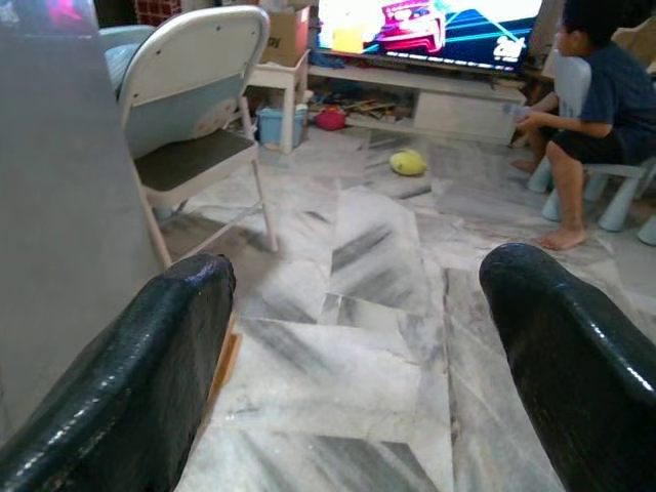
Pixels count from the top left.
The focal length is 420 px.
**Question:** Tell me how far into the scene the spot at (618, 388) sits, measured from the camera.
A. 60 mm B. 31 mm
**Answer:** A

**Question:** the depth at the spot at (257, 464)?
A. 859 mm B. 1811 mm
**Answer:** A

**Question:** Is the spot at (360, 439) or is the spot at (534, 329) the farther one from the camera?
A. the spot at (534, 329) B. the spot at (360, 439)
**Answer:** B

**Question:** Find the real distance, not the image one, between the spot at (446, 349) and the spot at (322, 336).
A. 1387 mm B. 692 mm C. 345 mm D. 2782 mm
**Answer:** C

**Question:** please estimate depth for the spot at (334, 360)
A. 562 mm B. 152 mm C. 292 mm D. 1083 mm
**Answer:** D

